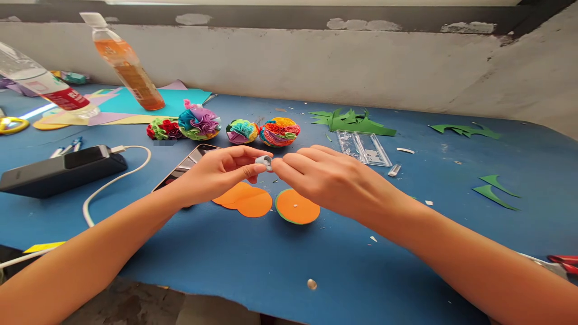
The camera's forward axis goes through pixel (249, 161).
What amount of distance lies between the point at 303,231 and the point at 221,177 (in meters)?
0.16

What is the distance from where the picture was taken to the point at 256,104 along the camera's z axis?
45.1cm

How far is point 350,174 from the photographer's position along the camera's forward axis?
0.11 metres

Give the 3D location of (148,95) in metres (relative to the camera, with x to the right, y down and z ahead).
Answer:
(-0.267, -0.230, 0.376)

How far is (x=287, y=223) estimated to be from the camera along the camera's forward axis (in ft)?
0.69

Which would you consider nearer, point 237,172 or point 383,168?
point 237,172

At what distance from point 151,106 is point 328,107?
1.733 feet

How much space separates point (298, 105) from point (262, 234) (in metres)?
0.47

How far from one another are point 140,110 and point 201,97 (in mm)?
193

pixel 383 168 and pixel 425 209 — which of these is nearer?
pixel 425 209

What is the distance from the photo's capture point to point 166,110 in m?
0.43

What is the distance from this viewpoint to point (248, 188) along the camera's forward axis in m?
0.25

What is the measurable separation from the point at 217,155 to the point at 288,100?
1.457 ft

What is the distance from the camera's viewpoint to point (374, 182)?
11.6cm

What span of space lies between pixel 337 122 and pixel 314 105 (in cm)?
15.0

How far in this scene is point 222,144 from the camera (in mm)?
338

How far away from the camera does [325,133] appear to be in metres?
0.35

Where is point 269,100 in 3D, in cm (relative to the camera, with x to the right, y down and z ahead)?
(6.6, -26.6, 47.4)

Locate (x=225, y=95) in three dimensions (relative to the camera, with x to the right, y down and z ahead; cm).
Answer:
(-8.4, -30.3, 49.5)

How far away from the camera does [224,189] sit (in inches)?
5.88
